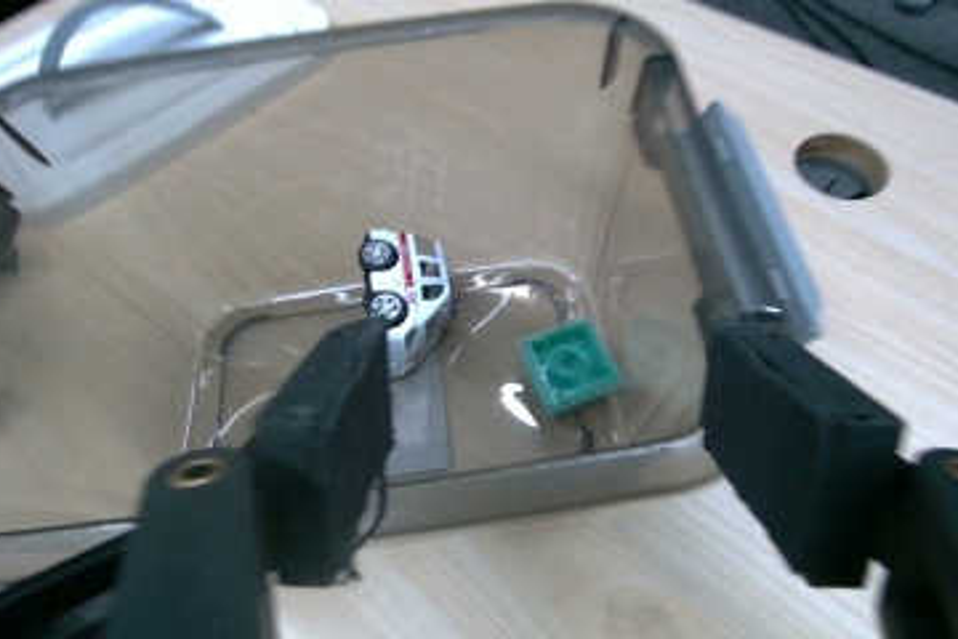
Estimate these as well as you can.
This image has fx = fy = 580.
**Question:** The toy car near (411, 296) stays where it is. Does the glossy teal plastic brick near (565, 352) need to be moved left or right to reach it? Answer in JSON.
**Answer:** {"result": "left"}

**Question:** Robot gripper fingers open to 0.02 m: is the glossy teal plastic brick near (565, 352) too wide to fit between them? Answer in JSON.
**Answer:** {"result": true}

**Question:** Is the toy car near (411, 296) wider than 0.019 m across? Answer in JSON.
**Answer:** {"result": true}

